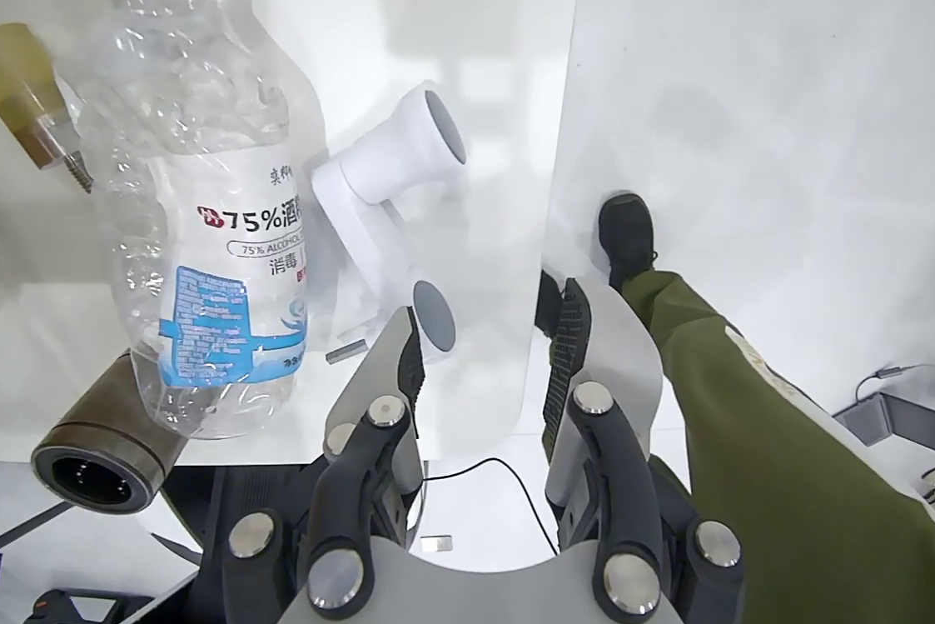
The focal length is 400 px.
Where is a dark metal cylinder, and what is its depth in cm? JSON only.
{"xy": [100, 446], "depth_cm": 15.9}
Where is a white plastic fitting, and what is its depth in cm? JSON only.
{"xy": [390, 170], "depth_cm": 14.2}
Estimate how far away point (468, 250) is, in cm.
18.8
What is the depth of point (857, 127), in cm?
74.6
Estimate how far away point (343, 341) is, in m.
0.211
